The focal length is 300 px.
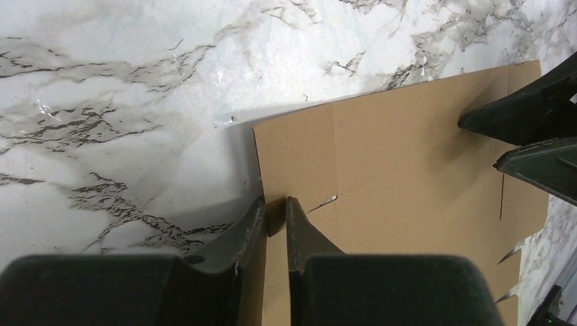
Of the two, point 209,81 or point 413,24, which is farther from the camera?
point 413,24

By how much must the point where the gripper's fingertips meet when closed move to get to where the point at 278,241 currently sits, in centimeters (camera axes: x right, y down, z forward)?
(0.0, 2.3, 1.3)

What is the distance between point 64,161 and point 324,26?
0.135 metres

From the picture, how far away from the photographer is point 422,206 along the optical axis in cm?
24.4

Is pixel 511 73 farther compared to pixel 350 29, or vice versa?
pixel 511 73

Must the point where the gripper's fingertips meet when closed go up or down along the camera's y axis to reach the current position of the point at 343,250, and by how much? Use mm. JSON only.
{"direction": "down", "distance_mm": 37}

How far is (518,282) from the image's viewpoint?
0.426m

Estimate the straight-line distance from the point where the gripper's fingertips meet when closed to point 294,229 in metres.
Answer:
0.051

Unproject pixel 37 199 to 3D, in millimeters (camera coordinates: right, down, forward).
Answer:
(-87, 11, 100)

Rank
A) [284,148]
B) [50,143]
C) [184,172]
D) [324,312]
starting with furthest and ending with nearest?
[284,148], [184,172], [50,143], [324,312]

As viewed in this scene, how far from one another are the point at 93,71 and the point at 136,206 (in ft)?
0.173

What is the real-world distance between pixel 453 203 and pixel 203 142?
0.244 m

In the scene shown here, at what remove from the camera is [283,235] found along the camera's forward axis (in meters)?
0.164

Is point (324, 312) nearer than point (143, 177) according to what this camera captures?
Yes

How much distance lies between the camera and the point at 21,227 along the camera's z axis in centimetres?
9.9

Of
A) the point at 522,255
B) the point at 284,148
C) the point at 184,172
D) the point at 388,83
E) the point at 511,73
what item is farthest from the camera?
the point at 522,255

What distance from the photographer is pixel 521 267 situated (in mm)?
434

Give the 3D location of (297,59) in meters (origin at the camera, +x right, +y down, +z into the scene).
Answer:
(0.003, -0.055, 0.152)

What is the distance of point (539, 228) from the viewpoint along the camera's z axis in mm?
447

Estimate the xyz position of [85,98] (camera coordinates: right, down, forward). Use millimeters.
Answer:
(-73, -24, 104)

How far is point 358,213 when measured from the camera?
0.653ft

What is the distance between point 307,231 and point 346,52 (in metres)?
0.117

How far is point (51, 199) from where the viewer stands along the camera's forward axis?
10.2cm

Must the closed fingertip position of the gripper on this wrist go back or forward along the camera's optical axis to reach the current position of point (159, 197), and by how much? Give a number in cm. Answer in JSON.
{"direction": "back", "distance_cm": 2.6}

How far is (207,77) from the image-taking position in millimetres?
127

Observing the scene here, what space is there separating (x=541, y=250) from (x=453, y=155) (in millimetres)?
385
